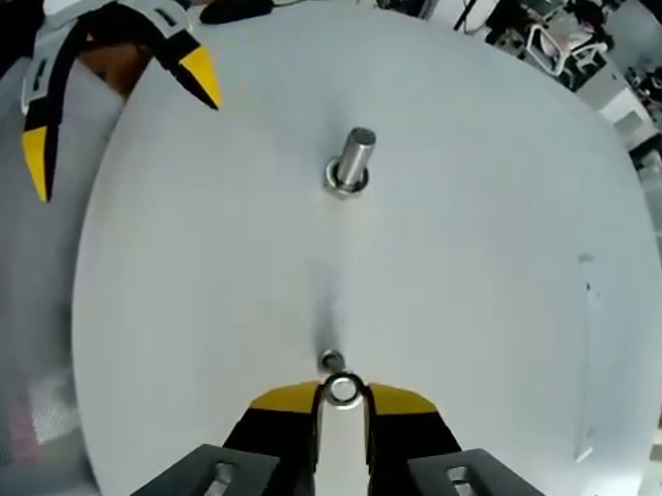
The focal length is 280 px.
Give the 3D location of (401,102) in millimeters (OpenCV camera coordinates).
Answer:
(78, -163, 278)

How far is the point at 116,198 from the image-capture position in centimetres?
20.2

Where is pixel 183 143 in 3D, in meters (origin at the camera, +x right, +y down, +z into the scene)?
(-0.137, -0.099, 0.226)

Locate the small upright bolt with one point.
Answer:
(333, 361)

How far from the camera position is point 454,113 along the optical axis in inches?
11.39

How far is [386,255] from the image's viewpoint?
222mm

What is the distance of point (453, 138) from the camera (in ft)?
0.902

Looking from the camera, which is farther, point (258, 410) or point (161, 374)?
point (161, 374)

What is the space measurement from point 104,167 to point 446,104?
39.0cm

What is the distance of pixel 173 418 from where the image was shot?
0.160m

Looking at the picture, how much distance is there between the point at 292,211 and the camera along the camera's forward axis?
0.726 feet

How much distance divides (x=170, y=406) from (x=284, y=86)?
1.033 feet

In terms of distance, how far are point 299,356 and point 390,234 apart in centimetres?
12.1

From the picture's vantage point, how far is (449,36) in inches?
14.21

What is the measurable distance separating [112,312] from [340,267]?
0.636 ft

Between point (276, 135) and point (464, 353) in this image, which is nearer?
point (464, 353)

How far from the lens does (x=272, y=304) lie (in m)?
0.198

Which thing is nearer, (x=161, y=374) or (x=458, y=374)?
(x=161, y=374)
